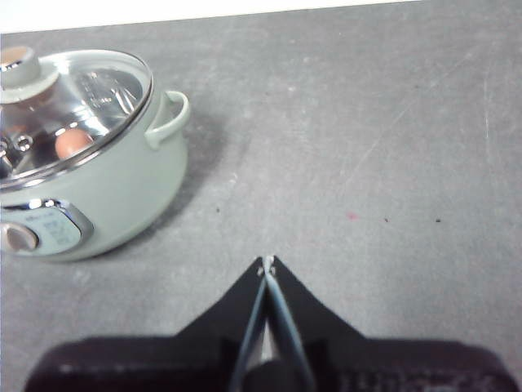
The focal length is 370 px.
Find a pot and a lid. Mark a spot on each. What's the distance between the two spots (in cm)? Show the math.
Pot: pixel (107, 188), depth ≈ 35.4 cm
Lid: pixel (90, 98), depth ≈ 47.7 cm
Gap across the image ≈ 13.9 cm
Depth gap = 47.7 - 35.4 = 12.3 cm
Straight-line distance = √(gap across the image² + depth gap²) = √(13.9² + 12.3²) = 18.6 cm
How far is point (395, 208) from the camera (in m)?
0.409
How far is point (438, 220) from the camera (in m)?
0.392
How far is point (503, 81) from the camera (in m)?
0.519
